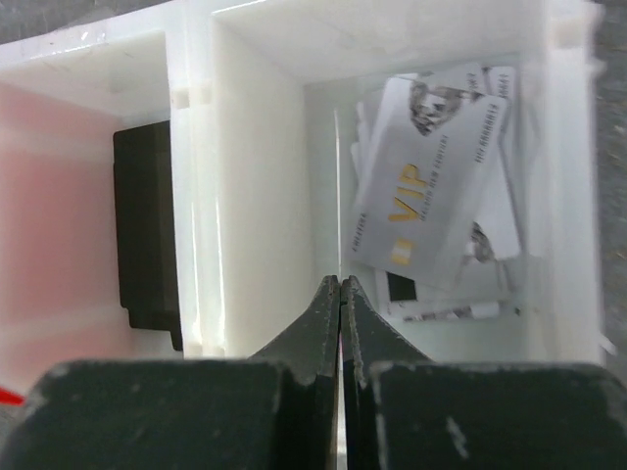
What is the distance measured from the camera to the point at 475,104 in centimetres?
17.7

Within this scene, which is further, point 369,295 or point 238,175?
point 369,295

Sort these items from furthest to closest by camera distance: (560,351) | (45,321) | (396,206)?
(45,321) → (396,206) → (560,351)

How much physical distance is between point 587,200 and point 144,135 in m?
0.219

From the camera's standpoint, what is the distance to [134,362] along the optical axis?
0.118ft

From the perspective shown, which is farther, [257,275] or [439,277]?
[439,277]

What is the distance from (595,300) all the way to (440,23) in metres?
0.105

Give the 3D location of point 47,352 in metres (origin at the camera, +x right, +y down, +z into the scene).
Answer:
(-0.131, 0.058, 0.218)

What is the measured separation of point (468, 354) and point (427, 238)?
0.057 m

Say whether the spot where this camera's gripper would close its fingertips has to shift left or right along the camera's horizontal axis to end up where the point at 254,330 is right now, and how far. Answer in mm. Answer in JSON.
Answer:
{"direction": "left", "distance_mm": 31}

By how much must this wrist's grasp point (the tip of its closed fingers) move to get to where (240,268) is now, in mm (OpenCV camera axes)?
(-35, -5, 1)

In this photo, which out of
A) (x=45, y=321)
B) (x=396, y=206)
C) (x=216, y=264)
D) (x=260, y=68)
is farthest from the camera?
(x=45, y=321)

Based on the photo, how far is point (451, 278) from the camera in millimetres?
185

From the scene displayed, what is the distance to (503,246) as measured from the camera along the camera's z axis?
176mm

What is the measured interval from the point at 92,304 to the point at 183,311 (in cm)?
11.9

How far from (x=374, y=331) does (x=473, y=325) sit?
11.2 cm

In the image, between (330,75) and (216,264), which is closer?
(216,264)

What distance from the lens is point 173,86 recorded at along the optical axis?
0.151m

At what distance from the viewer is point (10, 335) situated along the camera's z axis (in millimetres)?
202

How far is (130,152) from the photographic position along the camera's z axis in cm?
24.8

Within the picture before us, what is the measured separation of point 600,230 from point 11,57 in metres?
0.256

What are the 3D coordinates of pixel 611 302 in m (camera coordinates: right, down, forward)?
(0.126, 0.028, 0.168)

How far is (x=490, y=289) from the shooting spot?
0.591 ft

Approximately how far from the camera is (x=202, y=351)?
0.150 metres

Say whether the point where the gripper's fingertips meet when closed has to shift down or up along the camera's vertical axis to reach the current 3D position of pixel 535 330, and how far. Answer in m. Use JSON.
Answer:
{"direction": "down", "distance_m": 0.024}

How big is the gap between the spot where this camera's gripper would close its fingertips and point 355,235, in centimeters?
5.4

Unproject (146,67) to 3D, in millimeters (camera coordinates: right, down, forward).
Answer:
(-69, -70, 182)
